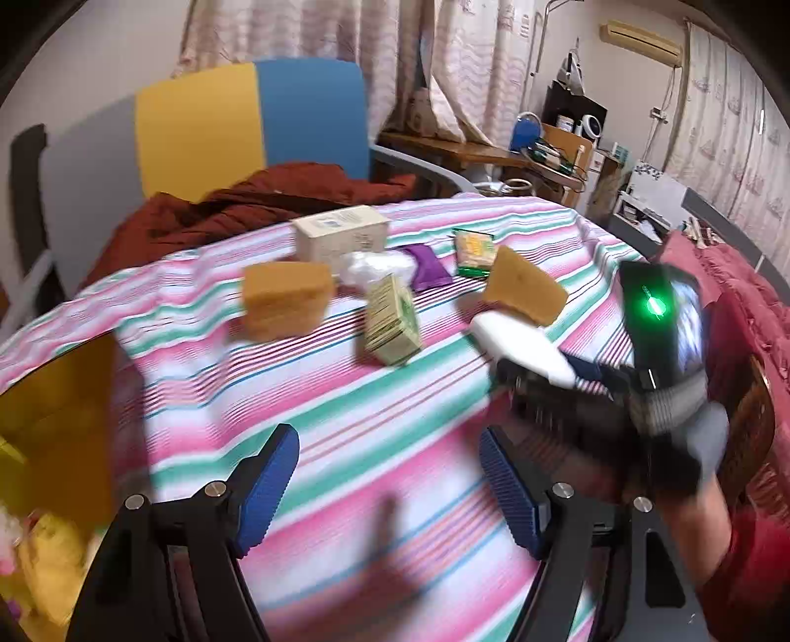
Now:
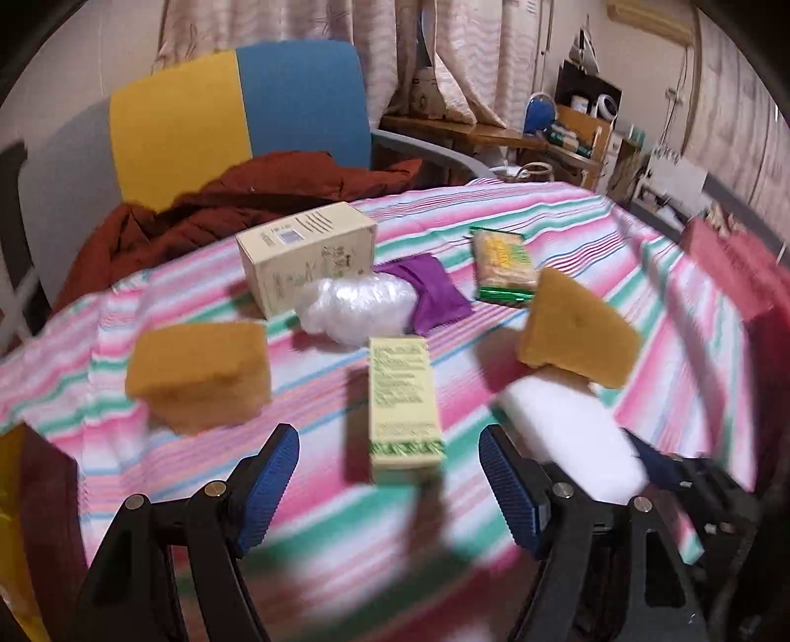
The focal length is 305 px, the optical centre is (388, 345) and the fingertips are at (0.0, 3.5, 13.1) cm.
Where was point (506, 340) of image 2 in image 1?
[475, 297]
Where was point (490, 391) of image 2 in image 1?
[463, 325]
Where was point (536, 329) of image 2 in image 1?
[492, 282]
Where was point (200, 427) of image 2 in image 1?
[275, 337]
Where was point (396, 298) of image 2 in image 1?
[404, 265]
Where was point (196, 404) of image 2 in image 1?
[281, 313]
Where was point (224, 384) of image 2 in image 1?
[306, 298]
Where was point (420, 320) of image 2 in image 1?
[419, 282]
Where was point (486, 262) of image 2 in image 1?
[463, 251]
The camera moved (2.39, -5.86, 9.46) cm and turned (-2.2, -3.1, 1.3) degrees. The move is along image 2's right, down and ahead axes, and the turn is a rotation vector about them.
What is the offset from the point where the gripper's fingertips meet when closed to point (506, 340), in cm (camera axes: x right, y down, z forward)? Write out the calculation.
Match in image 1: (475, 297)
Lens distortion: small
Without the rotation = (475, 297) rotated by (2.2, 3.1, -1.3) degrees = (493, 282)
Disparity in y = 282 − 340 = -58 px
Pixels from centre = 282 − 345 = -63 px
Depth = (focal length × move down − pixels from centre × move ahead) ÷ disparity = (305 × (-5.86) − (-63) × 9.46) ÷ (-58) = (-1787.3 − (-595.98)) ÷ (-58) = -1191.32 ÷ (-58) = 20.5 cm
Right of the camera ≈ 8.4 cm
Down from the camera ≈ -0.4 cm
From the fingertips = (right, down, depth) − fingertips = (8.4, -0.4, 20.5) − (0.0, 3.5, 13.1) = (8.4, -3.9, 7.4) cm
Between the fingers? no
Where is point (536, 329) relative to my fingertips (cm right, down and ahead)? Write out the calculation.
Match in image 1: (492, 282)
Lens distortion: too large to triangulate
Estimated depth ≈ 15.3 cm
Right of the camera ≈ 8.2 cm
Down from the camera ≈ -0.9 cm
From the fingertips = (right, down, depth) − fingertips = (8.2, -0.9, 15.3) − (0.0, 3.5, 13.1) = (8.2, -4.4, 2.2) cm
Between the fingers? no
